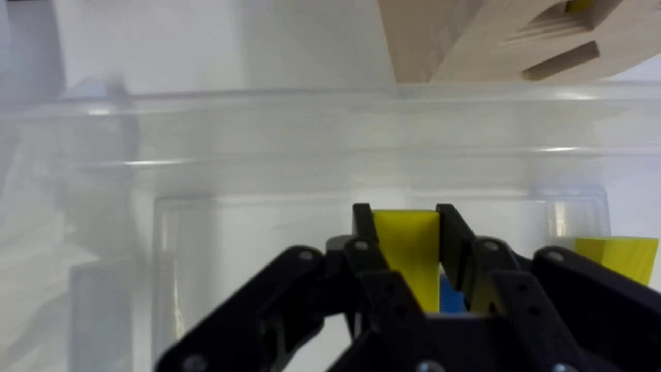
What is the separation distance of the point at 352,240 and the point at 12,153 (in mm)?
197

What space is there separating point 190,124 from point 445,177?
0.527ft

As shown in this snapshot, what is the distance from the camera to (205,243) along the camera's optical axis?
229mm

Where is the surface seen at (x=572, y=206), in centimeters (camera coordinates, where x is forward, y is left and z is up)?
(23.3, -14.7, -1.2)

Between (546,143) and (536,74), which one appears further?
(546,143)

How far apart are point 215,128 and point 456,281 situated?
0.545 ft

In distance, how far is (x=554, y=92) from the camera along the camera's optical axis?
0.237 m

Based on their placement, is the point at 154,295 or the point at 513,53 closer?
the point at 513,53

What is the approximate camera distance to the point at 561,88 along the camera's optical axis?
237 millimetres

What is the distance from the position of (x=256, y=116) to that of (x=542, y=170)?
18.0 cm

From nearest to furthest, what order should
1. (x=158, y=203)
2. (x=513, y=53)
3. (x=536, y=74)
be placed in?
1. (x=513, y=53)
2. (x=536, y=74)
3. (x=158, y=203)

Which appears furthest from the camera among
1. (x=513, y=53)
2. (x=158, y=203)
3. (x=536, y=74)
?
(x=158, y=203)

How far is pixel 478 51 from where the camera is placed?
153 mm

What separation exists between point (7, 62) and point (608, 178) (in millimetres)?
374

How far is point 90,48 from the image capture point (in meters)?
0.234

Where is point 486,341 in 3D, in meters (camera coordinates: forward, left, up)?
(0.088, -0.035, -0.036)

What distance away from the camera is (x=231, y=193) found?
0.231m

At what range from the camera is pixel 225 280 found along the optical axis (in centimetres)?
22.7

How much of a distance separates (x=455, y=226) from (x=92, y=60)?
0.234m

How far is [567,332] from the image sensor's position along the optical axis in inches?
3.19

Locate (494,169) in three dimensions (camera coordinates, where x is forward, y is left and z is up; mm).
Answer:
(234, -99, 11)

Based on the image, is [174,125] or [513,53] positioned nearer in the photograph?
[513,53]

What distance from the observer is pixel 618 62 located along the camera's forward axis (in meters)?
0.202
